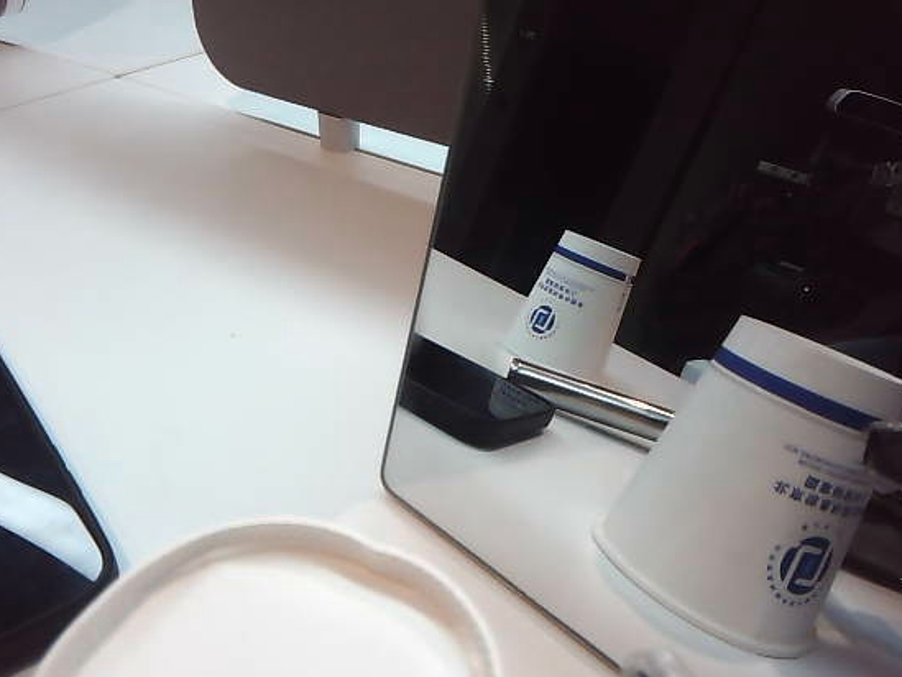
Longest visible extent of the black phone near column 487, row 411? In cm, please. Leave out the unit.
4.1
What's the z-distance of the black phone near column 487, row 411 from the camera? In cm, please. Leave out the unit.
20.6
